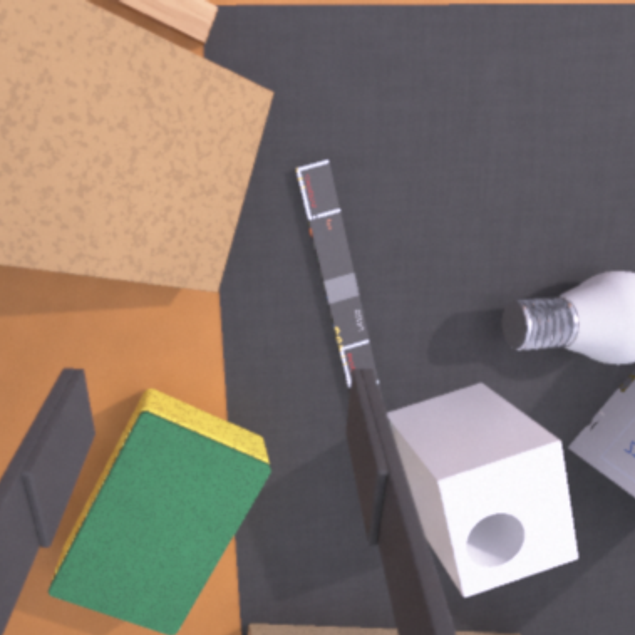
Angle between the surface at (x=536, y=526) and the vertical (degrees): 90 degrees
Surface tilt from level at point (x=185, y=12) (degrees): 0 degrees
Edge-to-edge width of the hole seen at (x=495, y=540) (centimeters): 2.9 cm
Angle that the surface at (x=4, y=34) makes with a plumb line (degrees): 56 degrees
